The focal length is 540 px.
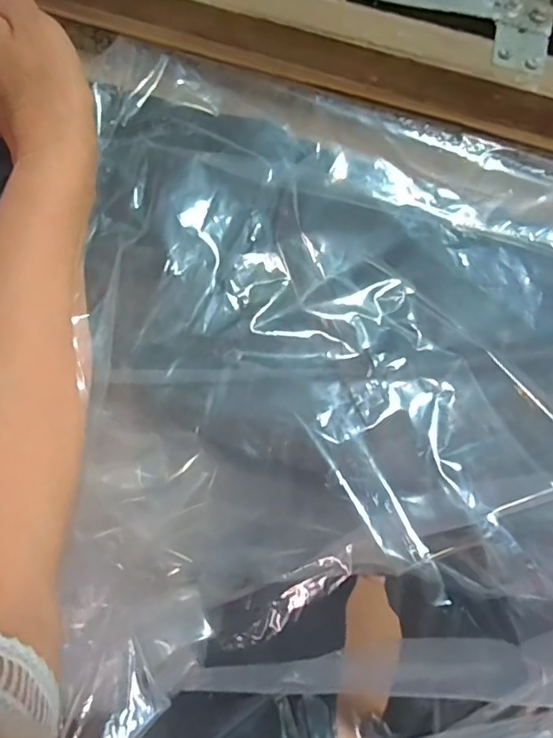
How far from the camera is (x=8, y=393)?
0.26 metres

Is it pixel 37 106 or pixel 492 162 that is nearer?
pixel 37 106

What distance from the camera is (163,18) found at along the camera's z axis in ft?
1.07

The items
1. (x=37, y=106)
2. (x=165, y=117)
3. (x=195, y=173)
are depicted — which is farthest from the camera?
(x=165, y=117)

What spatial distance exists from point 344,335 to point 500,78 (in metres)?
0.17

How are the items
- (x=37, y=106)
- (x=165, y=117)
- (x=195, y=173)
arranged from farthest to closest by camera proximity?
(x=165, y=117) → (x=195, y=173) → (x=37, y=106)

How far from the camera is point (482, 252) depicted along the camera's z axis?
0.32 meters

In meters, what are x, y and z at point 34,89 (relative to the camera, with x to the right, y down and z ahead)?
(-0.124, -0.143, 0.264)

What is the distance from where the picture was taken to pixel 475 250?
1.058 feet

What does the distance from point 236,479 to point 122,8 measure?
12.29 inches

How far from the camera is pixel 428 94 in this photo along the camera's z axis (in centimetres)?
33.3

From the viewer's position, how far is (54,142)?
0.27 m

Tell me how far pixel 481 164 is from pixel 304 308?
0.16 metres

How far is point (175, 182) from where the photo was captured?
311 millimetres

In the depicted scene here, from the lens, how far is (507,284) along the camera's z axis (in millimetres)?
320

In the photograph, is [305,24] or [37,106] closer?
[37,106]

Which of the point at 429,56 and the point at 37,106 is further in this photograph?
the point at 429,56

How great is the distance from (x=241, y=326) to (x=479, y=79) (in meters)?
0.20

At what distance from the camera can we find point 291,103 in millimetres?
365

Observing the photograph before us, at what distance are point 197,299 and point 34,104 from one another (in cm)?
13.1

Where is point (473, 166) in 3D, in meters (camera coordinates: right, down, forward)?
(0.128, -0.133, 0.356)

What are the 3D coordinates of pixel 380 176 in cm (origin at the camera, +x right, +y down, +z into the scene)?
(6.8, -12.7, 35.5)

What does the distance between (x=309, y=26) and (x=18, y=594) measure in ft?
1.11
